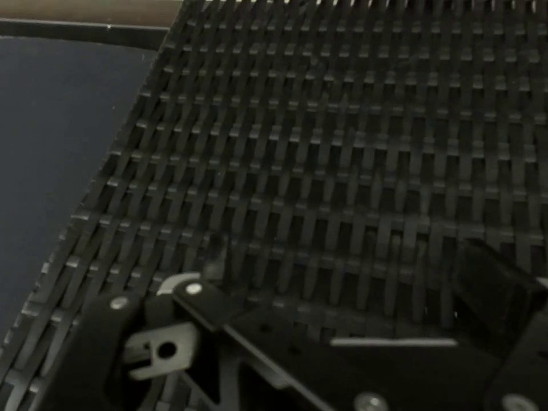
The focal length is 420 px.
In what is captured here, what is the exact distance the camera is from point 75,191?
0.892 feet

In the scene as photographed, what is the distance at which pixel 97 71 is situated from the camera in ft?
1.058

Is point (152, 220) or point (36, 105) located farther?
point (36, 105)

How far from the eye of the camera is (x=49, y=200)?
270 mm

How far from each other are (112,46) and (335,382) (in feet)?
1.100

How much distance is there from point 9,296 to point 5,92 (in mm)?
172

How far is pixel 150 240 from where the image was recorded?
0.707 feet

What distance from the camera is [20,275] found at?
0.806ft

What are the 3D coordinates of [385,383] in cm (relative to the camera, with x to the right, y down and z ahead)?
(2.2, 3.6, 8.4)

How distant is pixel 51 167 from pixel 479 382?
282mm

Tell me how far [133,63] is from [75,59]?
0.051m

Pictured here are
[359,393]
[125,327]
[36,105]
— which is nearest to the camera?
[359,393]

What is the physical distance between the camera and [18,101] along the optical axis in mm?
315

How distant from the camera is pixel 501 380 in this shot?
0.250 feet

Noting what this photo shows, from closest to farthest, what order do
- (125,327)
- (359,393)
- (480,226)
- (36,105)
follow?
(359,393) < (125,327) < (480,226) < (36,105)

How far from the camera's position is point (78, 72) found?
0.325m

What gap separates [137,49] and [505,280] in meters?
0.306

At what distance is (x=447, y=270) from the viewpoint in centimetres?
19.2

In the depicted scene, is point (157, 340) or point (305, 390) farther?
point (157, 340)

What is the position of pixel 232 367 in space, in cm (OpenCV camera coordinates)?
(-0.9, 3.7, 9.6)

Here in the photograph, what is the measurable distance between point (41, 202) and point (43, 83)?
0.111 m

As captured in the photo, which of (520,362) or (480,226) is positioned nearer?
(520,362)

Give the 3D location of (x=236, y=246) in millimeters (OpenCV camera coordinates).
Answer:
(-19, 21, 210)
